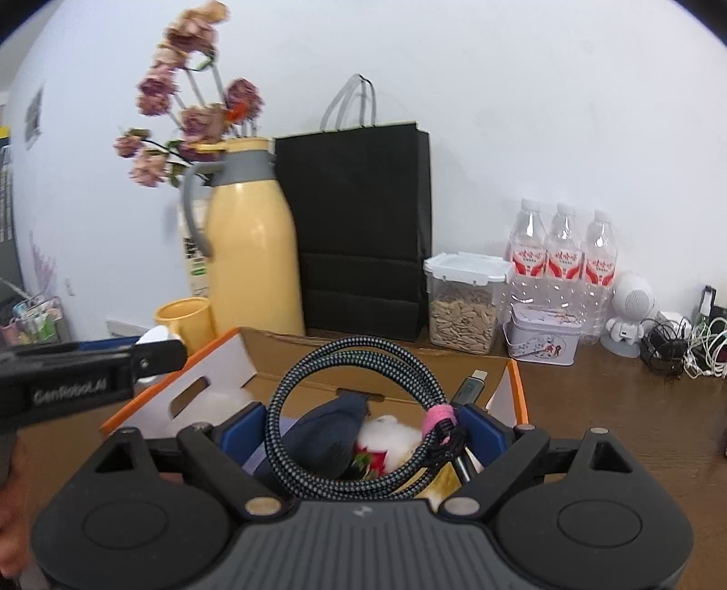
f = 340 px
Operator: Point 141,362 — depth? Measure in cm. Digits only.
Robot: 11.6
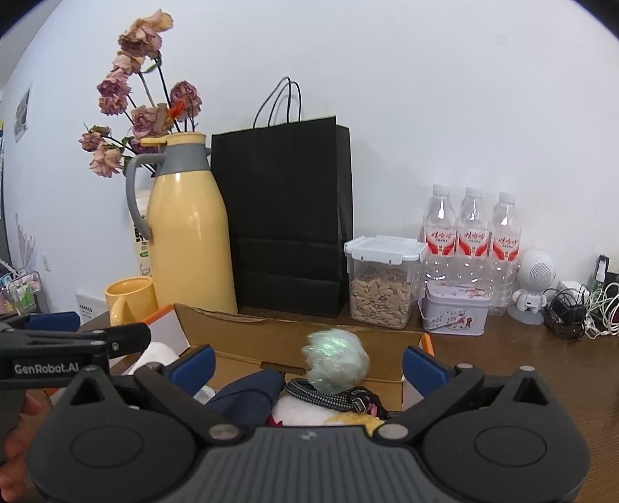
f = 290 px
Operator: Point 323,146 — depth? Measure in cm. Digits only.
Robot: 40.0
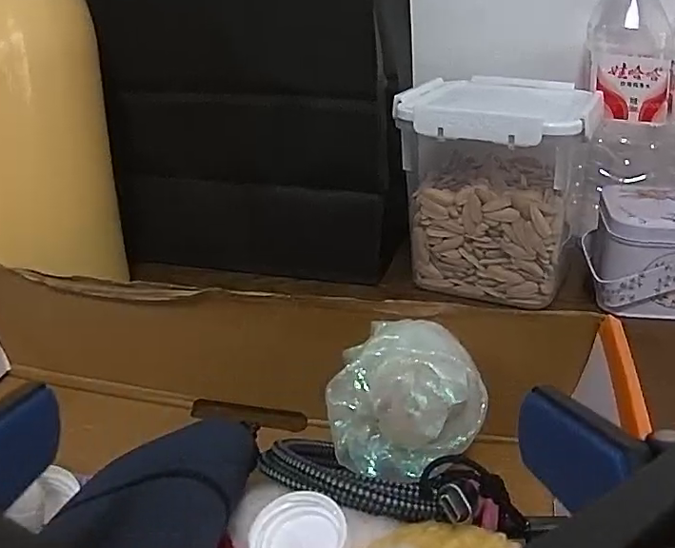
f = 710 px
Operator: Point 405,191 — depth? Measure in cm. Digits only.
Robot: 47.9
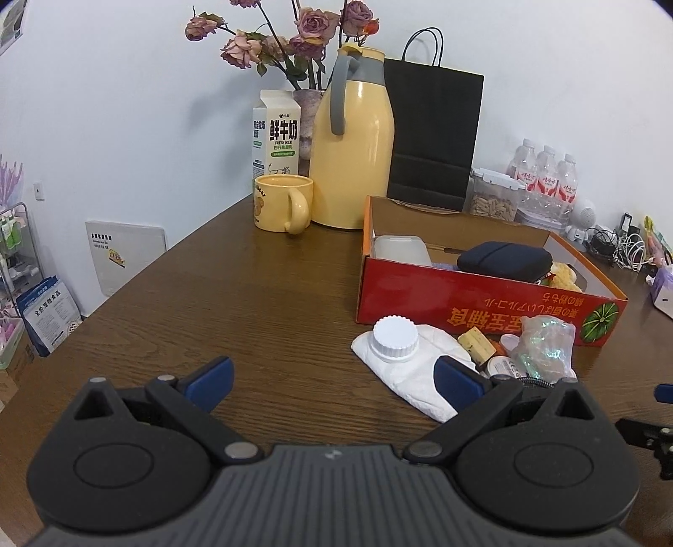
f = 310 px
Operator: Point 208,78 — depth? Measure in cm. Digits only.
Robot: 64.3
